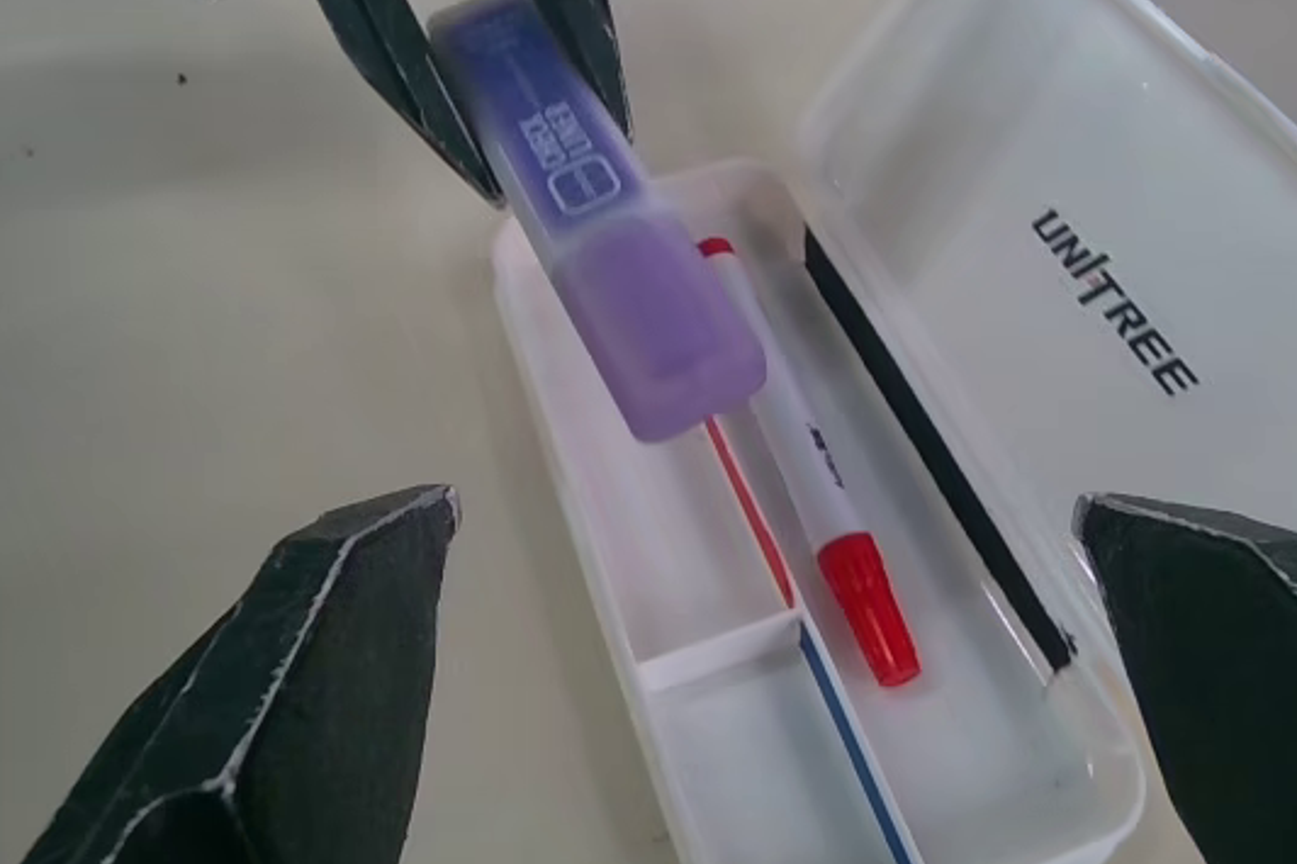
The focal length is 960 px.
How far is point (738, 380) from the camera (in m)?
0.153
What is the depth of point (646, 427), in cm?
15.3
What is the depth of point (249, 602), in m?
0.069
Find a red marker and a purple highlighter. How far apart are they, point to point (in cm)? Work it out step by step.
Red marker: at (845, 548), depth ~ 20.6 cm
Purple highlighter: at (677, 354), depth ~ 15.2 cm
Gap in the image plane ~ 5.2 cm
Depth gap = 20.6 - 15.2 = 5.4 cm
Distance = sqrt(gap in the image plane**2 + depth gap**2) = sqrt(5.2**2 + 5.4**2) = 7.5 cm
